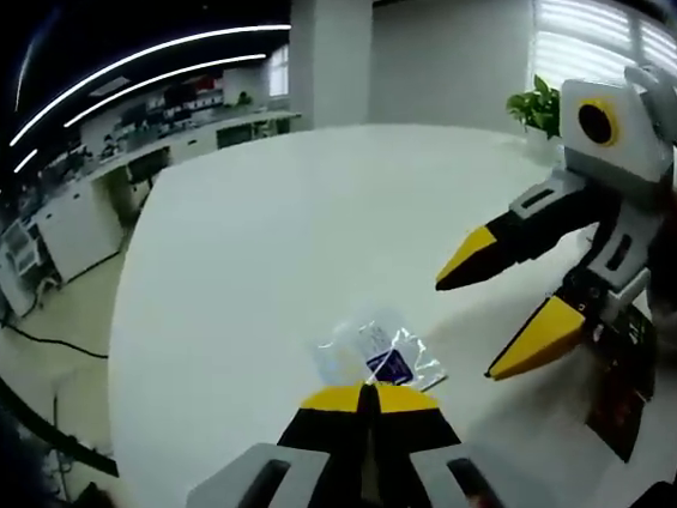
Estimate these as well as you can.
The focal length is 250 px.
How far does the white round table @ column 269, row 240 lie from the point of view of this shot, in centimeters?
26.2 cm

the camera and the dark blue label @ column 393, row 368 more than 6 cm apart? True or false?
true

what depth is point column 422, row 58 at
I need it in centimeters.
235.0 cm

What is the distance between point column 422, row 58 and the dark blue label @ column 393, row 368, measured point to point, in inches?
137.6 in

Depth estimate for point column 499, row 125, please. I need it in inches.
78.8 in

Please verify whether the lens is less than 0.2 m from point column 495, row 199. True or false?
false

